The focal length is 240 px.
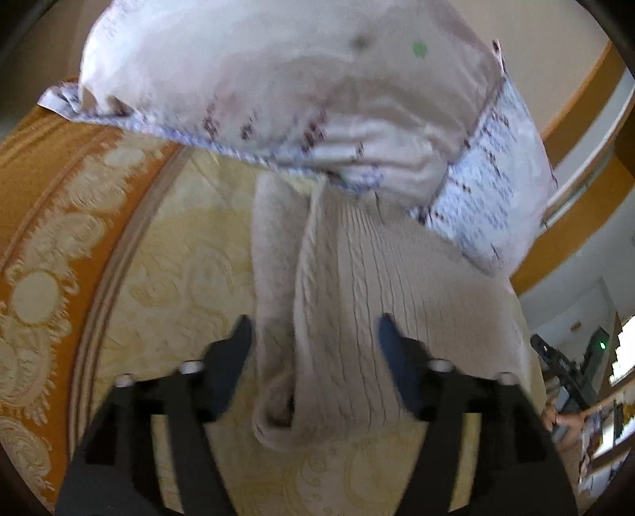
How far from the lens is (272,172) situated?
254 millimetres

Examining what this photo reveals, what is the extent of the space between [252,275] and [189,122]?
165 millimetres

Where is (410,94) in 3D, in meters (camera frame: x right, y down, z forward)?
(0.104, -0.182, 0.211)

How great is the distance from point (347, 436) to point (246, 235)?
16.1 centimetres

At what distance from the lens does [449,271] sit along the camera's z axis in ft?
1.09

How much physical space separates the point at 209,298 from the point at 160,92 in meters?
0.19

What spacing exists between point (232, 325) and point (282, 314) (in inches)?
1.28

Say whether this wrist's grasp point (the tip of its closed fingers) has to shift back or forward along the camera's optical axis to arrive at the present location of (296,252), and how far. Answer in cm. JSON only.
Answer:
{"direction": "forward", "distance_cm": 5.6}

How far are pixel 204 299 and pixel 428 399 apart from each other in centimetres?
12.9

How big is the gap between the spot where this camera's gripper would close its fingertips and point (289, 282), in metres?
0.05

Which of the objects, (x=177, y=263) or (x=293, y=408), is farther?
(x=177, y=263)

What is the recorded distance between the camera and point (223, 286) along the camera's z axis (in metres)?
0.15

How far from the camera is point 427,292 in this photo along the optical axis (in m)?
0.27

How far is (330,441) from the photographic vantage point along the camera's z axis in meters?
0.12

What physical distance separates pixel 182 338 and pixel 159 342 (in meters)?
0.01

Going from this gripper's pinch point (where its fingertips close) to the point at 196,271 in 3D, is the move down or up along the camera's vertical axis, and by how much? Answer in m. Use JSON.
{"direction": "up", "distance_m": 0.027}

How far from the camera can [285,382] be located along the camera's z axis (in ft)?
0.40

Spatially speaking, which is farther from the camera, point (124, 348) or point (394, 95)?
point (394, 95)

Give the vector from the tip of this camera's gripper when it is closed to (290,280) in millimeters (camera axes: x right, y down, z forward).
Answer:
(-18, -20, 39)

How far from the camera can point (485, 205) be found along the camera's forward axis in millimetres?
341

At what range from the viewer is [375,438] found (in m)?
0.13

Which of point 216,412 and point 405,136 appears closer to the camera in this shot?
point 216,412

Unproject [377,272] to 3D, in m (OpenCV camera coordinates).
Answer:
(0.060, 0.013, 0.236)

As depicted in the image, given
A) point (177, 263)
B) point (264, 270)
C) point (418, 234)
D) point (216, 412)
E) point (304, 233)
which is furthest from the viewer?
point (418, 234)

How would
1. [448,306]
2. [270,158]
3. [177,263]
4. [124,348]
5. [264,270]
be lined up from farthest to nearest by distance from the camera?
[448,306] → [270,158] → [264,270] → [177,263] → [124,348]

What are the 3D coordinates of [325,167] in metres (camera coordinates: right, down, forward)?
(0.010, -0.104, 0.264)

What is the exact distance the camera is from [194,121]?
18.6cm
